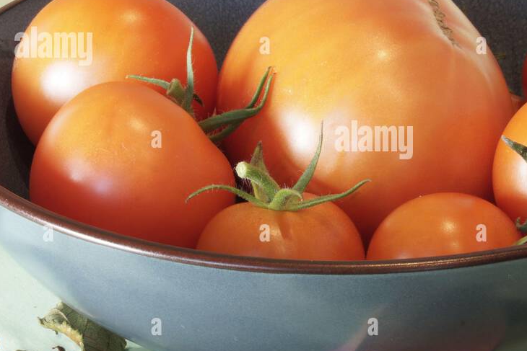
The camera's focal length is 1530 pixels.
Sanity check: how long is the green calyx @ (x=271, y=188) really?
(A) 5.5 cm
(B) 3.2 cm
A
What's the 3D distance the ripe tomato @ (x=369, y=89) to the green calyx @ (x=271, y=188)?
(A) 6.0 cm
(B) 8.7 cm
A
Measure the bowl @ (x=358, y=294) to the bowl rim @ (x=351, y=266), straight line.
1.0 cm
